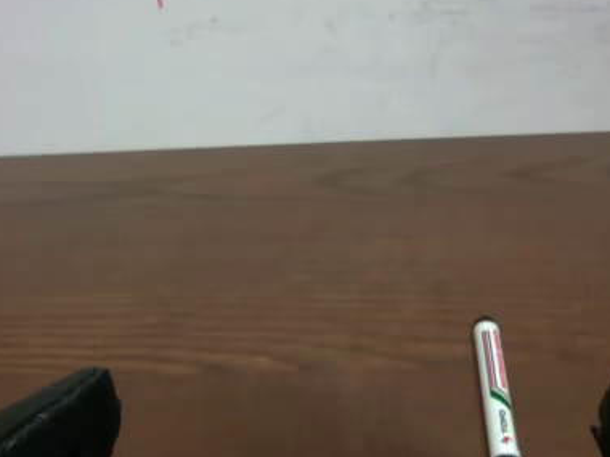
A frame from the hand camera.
straight-line distance point (x=300, y=334) to point (x=124, y=199) (centimetres): 28.6
depth of point (x=500, y=36) (centimetres): 51.7
point (x=548, y=28) depth beyond point (x=589, y=300) (centimetres): 16.0
lens-to-point (x=124, y=199) distance (centimetres): 55.1
measured depth of point (x=5, y=143) (centimetres): 66.3
nearest to cam (point (x=451, y=48)|point (x=300, y=334)): point (x=300, y=334)
